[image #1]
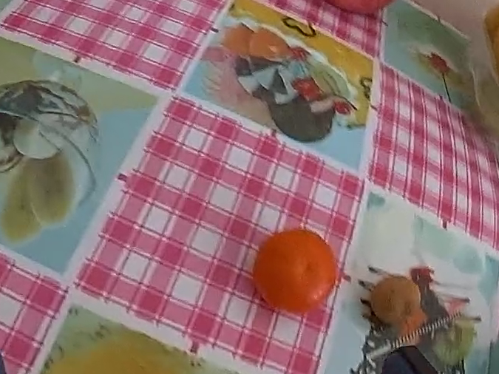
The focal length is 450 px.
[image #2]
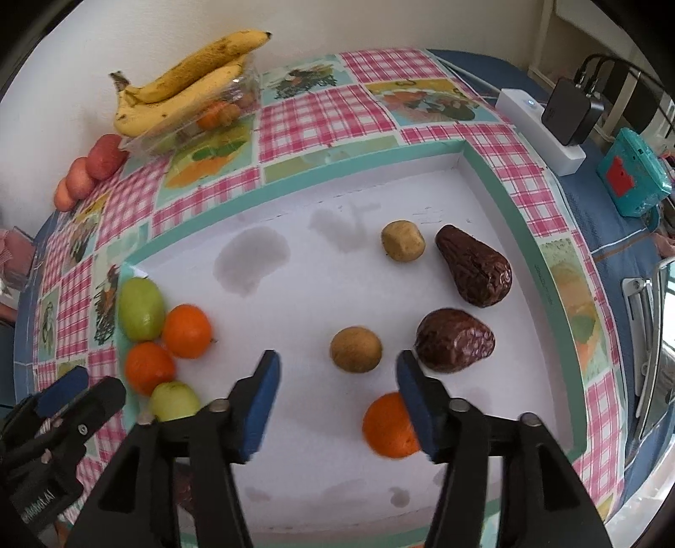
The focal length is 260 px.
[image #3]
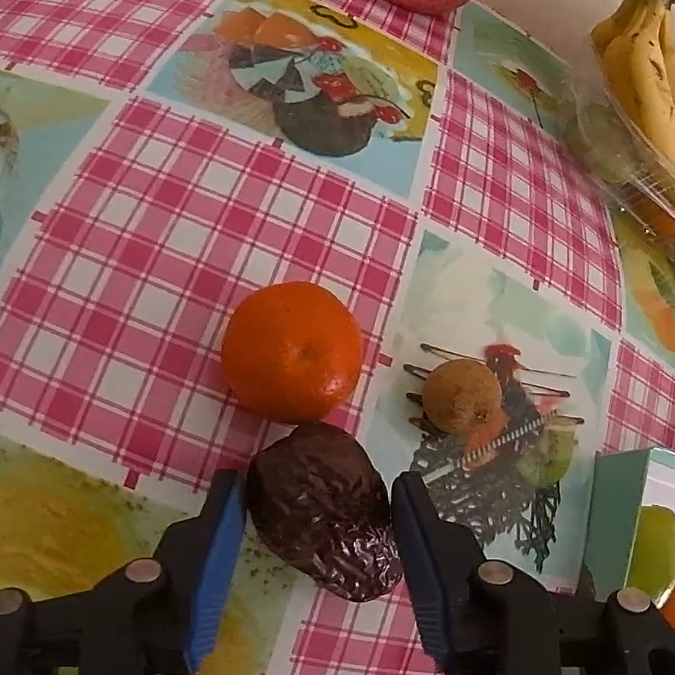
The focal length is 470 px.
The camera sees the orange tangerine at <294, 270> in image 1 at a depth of 19.3 cm.
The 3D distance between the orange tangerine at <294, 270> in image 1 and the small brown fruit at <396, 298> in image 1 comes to 6.3 cm.
